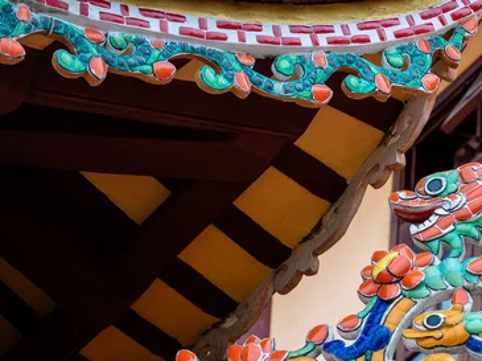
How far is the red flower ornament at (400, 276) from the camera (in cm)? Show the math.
Edge pixels: (362, 282), (433, 261)
Real span ≈ 23.2 cm
Span in pixels = √((433 - 362)² + (282 - 261)²) = 74 px
Focal length ≈ 2180 px
Distance = focal length × real span / span in pixels = 2180 × 23.2 / 74 = 683.5 cm
